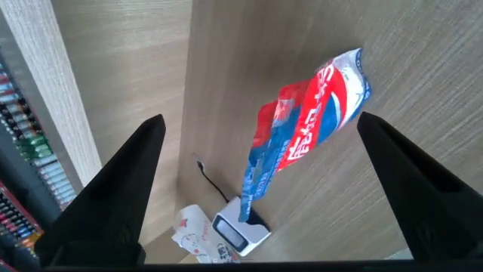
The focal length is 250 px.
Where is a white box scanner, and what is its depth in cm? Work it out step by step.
Location: (245, 234)
Edge pixels: (223, 209), (258, 244)
Span in the image = √((258 - 223)² + (244 - 209)²) = 49 px
Real span ≈ 10.0 cm
Distance = focal length · real span / span in the image = 250 · 10.0 / 49 = 51.0 cm
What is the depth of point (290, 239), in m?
0.468
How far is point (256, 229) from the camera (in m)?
0.513
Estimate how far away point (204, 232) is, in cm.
67.0
